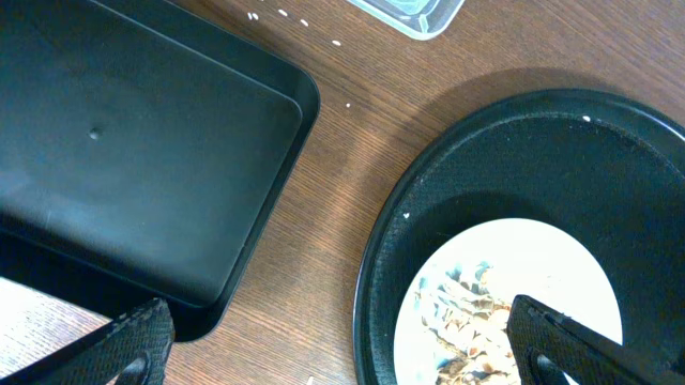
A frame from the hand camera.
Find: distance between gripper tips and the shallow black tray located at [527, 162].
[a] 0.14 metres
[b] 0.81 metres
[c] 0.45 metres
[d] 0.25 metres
d
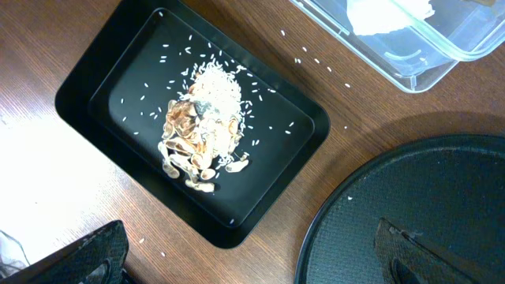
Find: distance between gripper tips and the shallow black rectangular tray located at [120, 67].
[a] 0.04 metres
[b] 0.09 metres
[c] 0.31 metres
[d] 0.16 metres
c
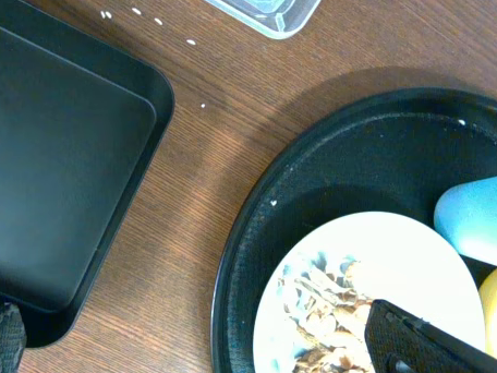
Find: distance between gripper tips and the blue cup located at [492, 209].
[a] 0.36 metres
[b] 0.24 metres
b
